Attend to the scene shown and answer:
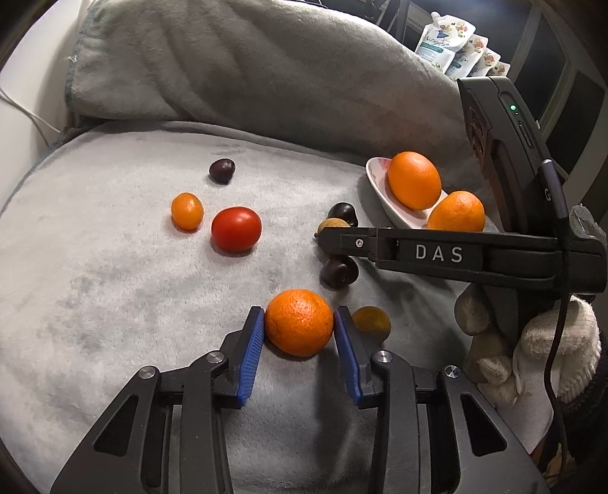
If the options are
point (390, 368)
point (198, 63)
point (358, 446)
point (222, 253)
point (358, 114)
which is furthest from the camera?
point (358, 114)

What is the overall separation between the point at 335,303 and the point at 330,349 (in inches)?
1.31

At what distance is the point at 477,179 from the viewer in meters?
0.361

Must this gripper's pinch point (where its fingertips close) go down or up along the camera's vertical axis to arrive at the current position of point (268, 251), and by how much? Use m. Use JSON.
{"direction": "up", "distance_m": 0.036}

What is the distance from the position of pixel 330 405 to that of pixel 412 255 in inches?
3.45

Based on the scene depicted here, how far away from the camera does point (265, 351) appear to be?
0.117 metres

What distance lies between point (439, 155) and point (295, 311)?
0.367 m

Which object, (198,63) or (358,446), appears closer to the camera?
(358,446)

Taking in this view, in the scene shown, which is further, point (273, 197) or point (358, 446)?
point (273, 197)

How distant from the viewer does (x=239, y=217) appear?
14.2 cm

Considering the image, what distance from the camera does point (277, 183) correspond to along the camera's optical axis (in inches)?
8.57

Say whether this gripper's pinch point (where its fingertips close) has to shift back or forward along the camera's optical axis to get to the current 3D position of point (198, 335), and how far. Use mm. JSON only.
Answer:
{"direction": "back", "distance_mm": 21}

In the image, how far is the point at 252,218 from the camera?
0.147 metres

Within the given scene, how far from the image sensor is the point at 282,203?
201 mm

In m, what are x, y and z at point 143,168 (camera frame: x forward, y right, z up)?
(0.174, -0.146, 0.079)

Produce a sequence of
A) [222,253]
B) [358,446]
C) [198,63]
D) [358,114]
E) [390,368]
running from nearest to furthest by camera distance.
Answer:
[390,368], [358,446], [222,253], [198,63], [358,114]

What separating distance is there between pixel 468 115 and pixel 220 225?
0.177m

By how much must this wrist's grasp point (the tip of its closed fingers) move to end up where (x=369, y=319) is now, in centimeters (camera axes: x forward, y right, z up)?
(0.1, 4.2, -0.6)

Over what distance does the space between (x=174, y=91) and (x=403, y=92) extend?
0.922 ft

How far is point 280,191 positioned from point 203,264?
0.106 metres

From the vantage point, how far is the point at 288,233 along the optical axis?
0.594 ft

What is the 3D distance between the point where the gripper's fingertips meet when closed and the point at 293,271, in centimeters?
3.6

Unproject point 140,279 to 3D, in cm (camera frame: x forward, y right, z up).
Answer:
(11.6, -9.5, -1.6)

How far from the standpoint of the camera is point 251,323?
0.336 ft

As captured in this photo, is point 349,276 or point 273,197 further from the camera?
point 273,197

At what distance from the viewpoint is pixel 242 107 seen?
0.236 m

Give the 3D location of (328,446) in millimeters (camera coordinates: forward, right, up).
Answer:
(89, 15, -100)
